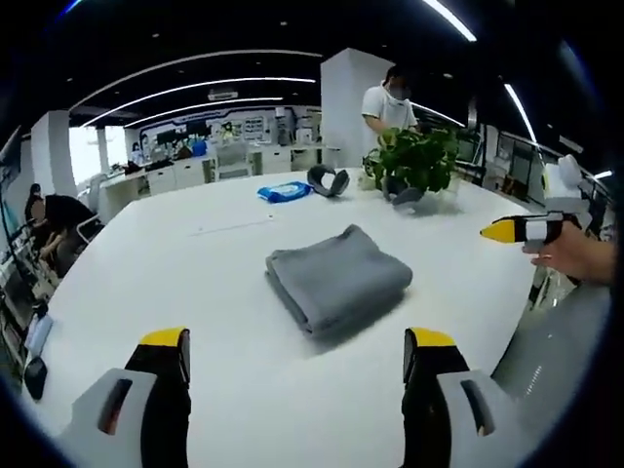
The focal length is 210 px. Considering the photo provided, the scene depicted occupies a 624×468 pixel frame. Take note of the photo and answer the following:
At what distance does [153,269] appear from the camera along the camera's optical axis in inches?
13.75

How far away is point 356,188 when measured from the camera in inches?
32.74

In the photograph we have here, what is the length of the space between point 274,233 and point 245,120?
20.230 feet

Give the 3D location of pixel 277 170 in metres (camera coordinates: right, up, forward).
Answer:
(-0.388, 0.940, 2.759)

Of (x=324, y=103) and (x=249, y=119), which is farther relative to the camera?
(x=249, y=119)

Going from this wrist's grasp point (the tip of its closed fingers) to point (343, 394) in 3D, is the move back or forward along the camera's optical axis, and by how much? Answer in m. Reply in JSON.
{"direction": "forward", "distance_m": 0.044}

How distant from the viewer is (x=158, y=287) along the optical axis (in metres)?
0.305

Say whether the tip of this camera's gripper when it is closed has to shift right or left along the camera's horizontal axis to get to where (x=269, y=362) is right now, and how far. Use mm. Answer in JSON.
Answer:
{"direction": "left", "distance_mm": 39}

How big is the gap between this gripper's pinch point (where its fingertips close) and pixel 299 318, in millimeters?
150

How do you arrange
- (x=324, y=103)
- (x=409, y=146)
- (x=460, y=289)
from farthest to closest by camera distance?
(x=324, y=103)
(x=409, y=146)
(x=460, y=289)

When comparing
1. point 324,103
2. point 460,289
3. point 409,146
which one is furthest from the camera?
point 324,103

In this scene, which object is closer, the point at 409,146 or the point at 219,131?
the point at 409,146

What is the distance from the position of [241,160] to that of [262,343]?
2.720 metres

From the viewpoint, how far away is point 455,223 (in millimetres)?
545

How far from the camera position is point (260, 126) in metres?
5.488

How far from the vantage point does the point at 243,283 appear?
1.083 ft

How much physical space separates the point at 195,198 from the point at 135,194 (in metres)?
3.007

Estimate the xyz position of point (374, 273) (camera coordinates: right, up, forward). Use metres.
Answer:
(0.103, -0.053, 0.290)

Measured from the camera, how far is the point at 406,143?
1.986 feet

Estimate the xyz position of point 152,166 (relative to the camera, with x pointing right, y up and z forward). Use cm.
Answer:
(-212.5, 99.4, 216.9)

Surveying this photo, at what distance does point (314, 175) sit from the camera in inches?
30.69

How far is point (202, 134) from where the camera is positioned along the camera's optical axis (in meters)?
4.921

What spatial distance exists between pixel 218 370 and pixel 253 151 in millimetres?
2827

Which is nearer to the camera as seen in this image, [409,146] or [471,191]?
[409,146]

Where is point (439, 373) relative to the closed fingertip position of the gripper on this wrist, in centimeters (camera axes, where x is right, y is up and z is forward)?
(5.8, -0.6, -6.7)

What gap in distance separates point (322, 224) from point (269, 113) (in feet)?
20.369

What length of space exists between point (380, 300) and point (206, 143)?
357.5 centimetres
